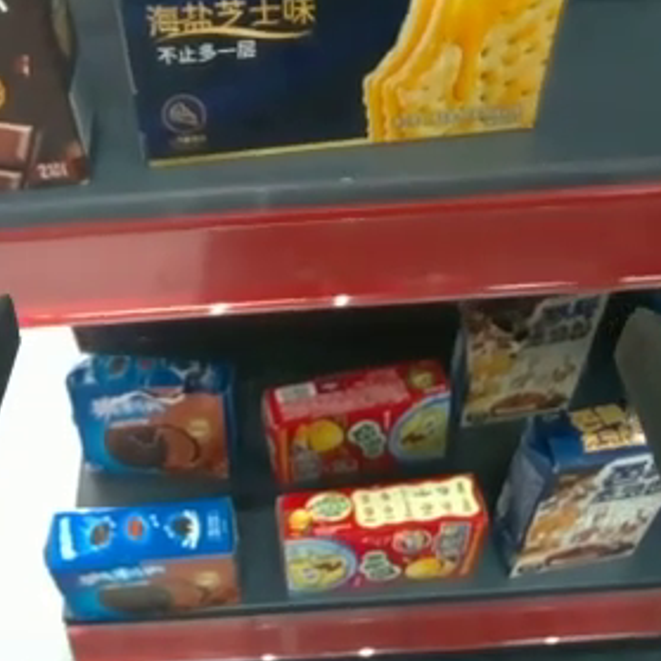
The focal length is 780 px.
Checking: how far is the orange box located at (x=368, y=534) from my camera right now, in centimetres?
53.1cm.

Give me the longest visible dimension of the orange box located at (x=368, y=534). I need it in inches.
5.5in.

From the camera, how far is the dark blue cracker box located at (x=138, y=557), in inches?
20.4in.

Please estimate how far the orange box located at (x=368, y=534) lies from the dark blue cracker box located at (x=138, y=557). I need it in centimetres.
15.7cm.

